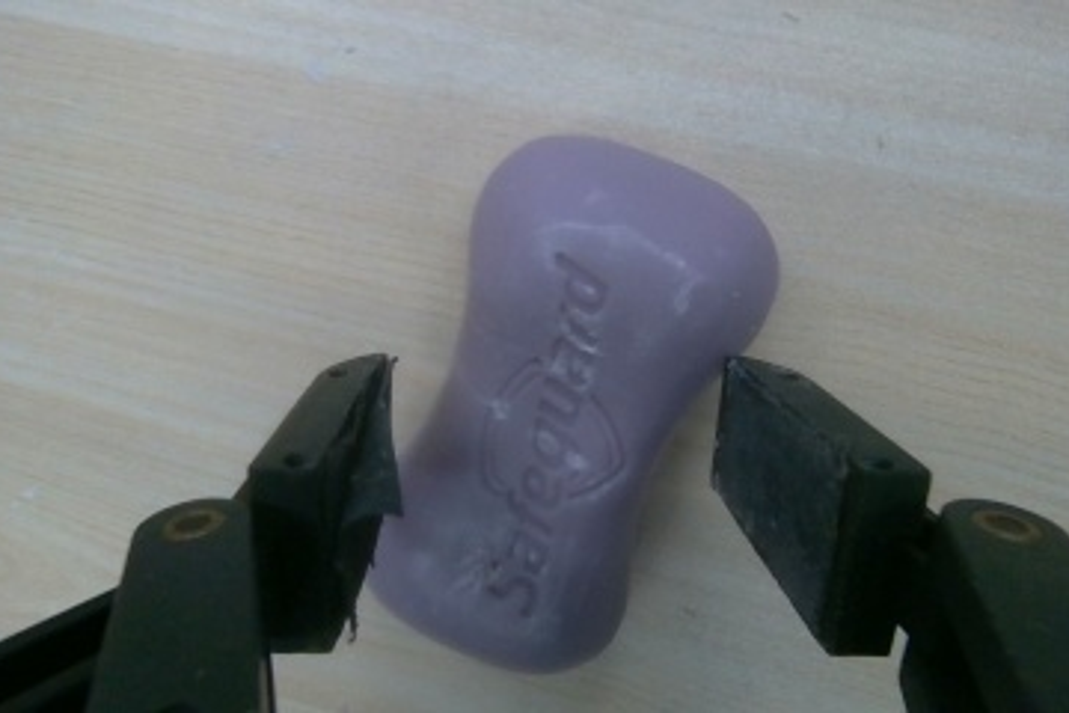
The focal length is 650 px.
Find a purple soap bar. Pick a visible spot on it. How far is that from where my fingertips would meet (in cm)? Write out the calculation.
Where the fingertips would meet: pixel (546, 394), depth ≈ 11.2 cm
Purple soap bar: pixel (625, 254), depth ≈ 9.8 cm
Ahead = object depth - fingertip depth = 9.8 - 11.2 = -1.4 cm
Right of the fingertips ≈ 1.1 cm
Down from the fingertips ≈ -2.2 cm
Straight-line distance = sqrt(ahead^2 + right^2 + down^2) = sqrt((-1.4)^2 + 1.1^2 + (-2.2)^2) = 2.8 cm
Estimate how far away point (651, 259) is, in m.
0.098
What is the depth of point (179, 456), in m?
0.148
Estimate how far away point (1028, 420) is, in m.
0.121
